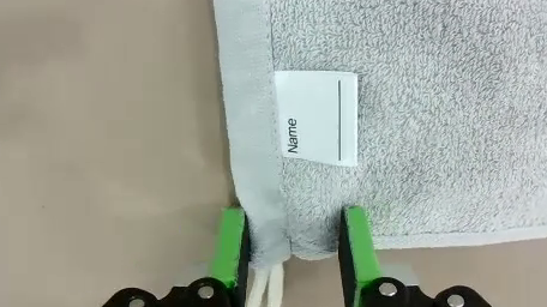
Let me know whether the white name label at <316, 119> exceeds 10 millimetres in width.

Yes

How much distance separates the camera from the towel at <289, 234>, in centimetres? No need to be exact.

16

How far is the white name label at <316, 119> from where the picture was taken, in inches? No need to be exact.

6

